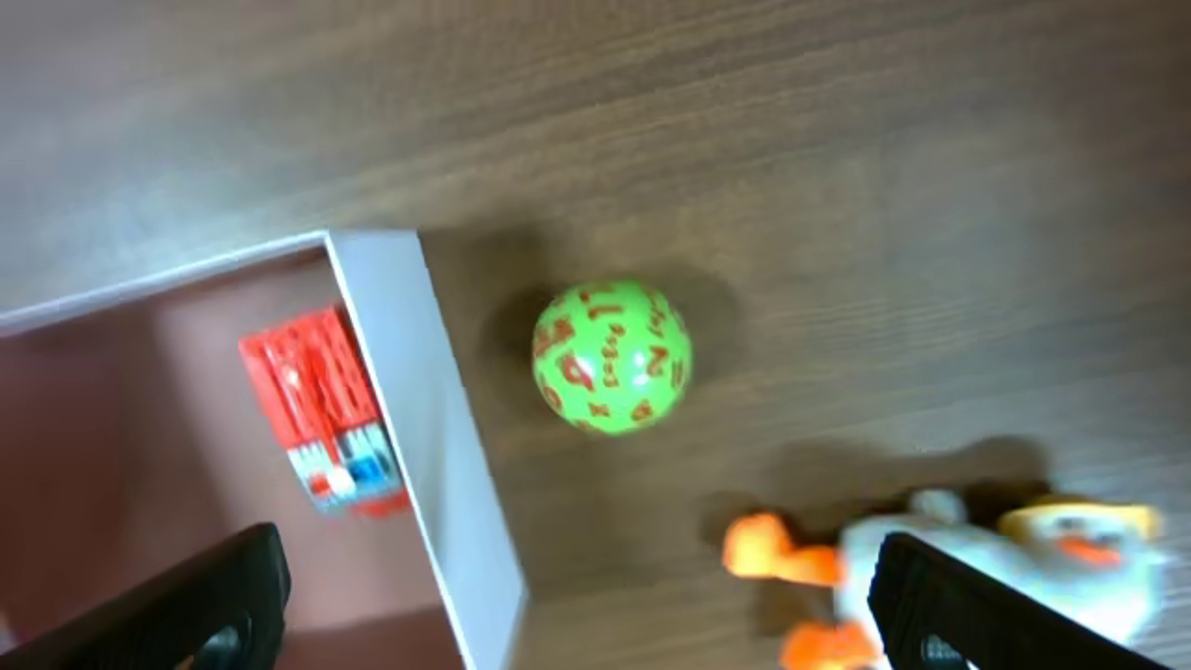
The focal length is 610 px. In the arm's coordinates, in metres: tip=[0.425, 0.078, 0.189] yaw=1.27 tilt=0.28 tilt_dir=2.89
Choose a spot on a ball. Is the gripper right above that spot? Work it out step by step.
Ball: at (609, 334)
Going straight down, the gripper lands at: (597, 374)
Offset right in the image ≈ 0.005 m
Offset up in the image ≈ 0.014 m
Image right, in the arm's axes = (cos(yaw), sin(yaw)) = (cos(1.27), sin(1.27)) = (0.296, 0.955)
Image up, in the arm's axes = (-sin(yaw), cos(yaw)) = (-0.955, 0.296)
Move = offset right × image right + offset up × image up = 0.005 × (0.296, 0.955) + 0.014 × (-0.955, 0.296) = (-0.012, 0.009) m
Goal = tip + move = (0.425, 0.078) + (-0.012, 0.009) = (0.413, 0.087) m
Distance to move = √((-0.012)² + 0.009²) = 0.015 m
Lined up (within 0.02 m)? 0.015 < 0.02, so yes
